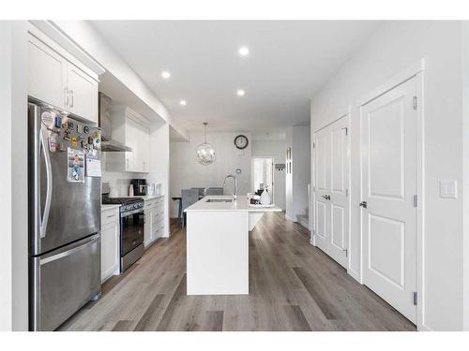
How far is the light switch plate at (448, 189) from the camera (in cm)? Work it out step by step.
Endpoints: (448, 180), (448, 198)
Actual span ≈ 12.4 cm
Span in pixels = 198 − 180 = 18 px
Focal length ≈ 250 px
Depth = focal length × actual span ÷ span in pixels = 250 × 12.4 ÷ 18 = 172.2 cm
